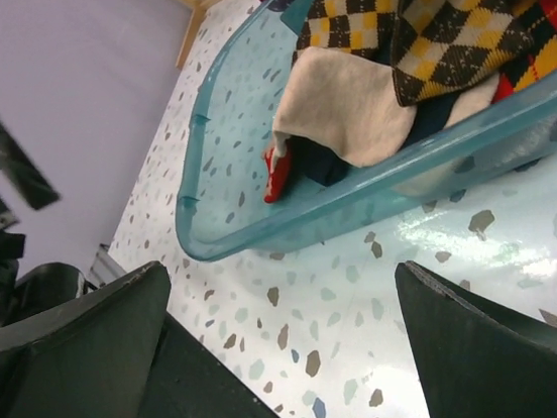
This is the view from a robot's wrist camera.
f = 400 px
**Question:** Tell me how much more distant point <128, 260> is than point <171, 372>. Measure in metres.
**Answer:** 0.225m

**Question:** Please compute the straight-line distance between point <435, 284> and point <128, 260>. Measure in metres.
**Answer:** 0.621m

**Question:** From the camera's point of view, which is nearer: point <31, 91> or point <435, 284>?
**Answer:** point <435, 284>

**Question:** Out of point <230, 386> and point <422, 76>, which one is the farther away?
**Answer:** point <230, 386>

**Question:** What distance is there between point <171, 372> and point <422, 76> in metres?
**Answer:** 0.384m

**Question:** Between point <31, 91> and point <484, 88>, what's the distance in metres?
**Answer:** 0.727m

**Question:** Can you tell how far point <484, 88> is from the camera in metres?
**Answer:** 0.247m

